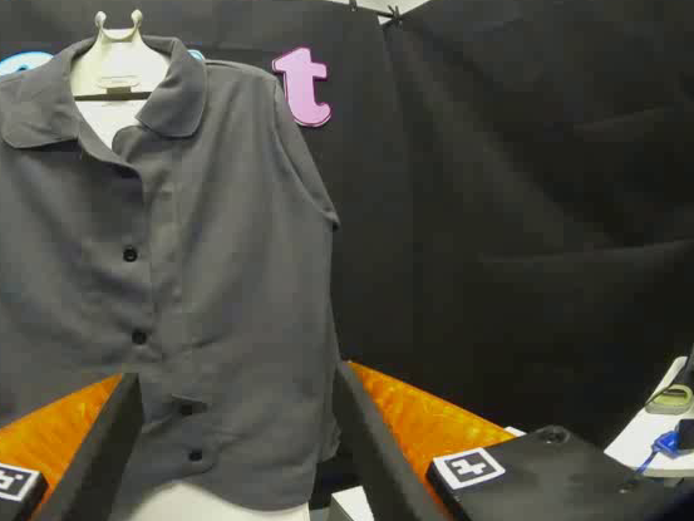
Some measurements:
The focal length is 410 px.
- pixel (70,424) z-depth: 0.091 m
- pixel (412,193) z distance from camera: 1.368 m
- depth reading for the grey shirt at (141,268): 0.371 m
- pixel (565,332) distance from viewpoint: 1.032 m
